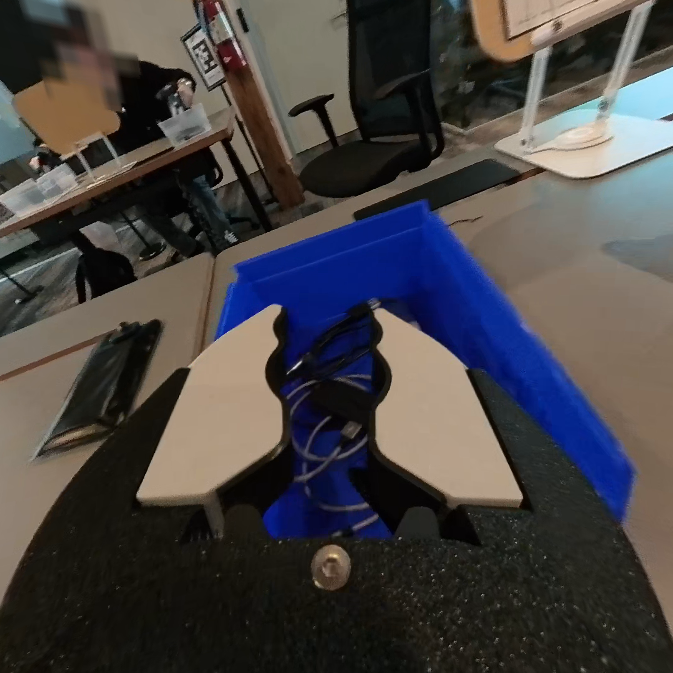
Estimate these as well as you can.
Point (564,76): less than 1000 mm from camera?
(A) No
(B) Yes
A
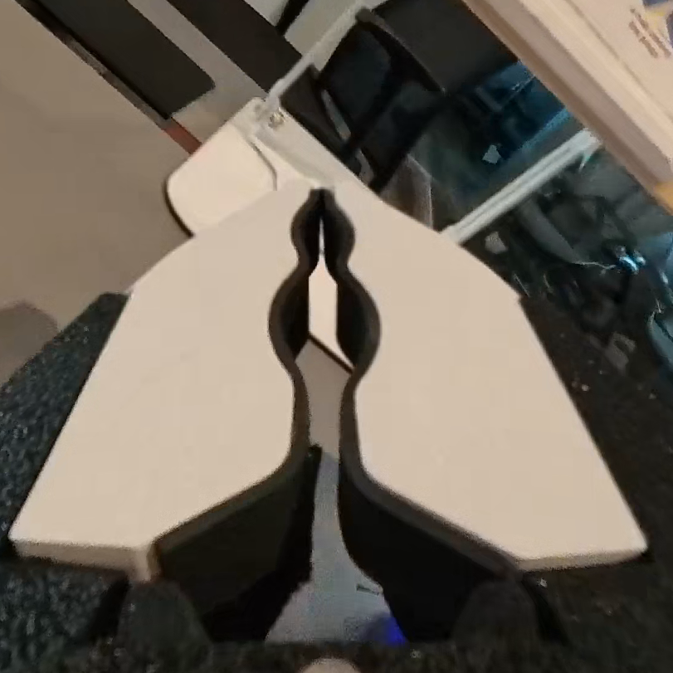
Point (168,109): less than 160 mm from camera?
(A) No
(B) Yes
A
